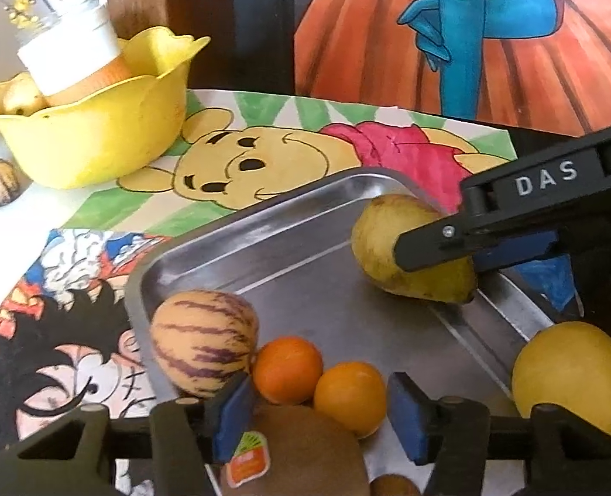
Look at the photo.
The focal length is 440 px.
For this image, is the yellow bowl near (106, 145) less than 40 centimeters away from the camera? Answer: yes
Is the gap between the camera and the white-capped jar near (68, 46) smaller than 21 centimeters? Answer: no
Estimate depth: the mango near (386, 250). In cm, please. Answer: ~21.3 centimeters
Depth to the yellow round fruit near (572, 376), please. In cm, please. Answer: ~14.7 centimeters
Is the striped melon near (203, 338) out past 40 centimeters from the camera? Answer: no
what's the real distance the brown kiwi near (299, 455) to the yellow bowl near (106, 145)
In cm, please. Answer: ~27.7 centimeters
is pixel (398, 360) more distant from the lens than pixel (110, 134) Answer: no
